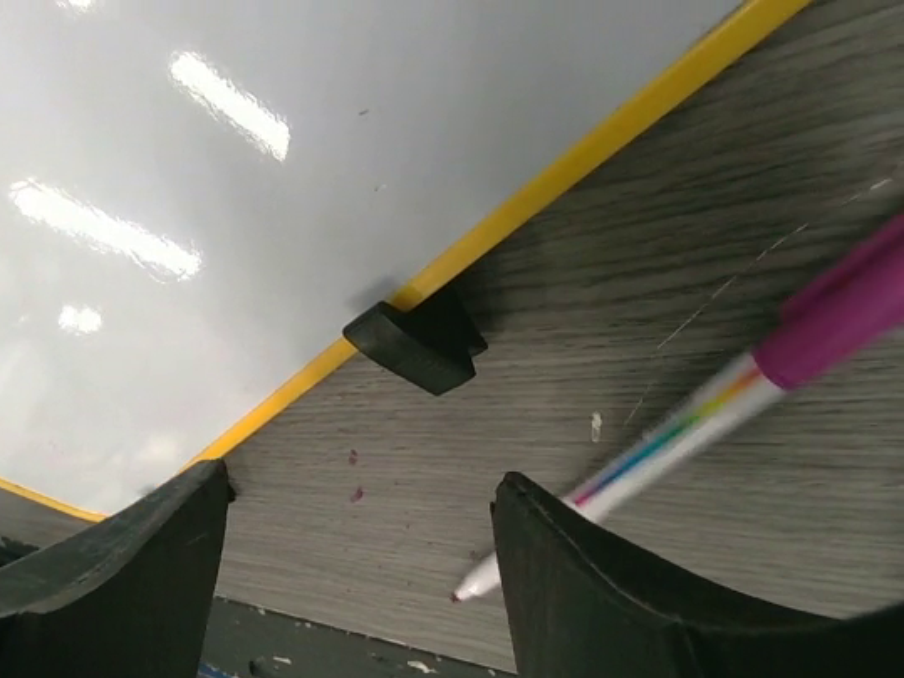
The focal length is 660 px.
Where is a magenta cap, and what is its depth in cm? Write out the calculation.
Position in the image: (854, 302)
Endpoints: (820, 277), (869, 341)
Apparent size = sqrt((869 - 820)^2 + (341 - 277)^2) = 81 px
Actual size ≈ 1.5 cm
Depth = focal length * actual size / apparent size = 660 * 1.5 / 81 = 12.2 cm
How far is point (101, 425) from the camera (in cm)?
22.3
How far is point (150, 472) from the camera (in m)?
0.247
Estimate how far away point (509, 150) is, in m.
0.116
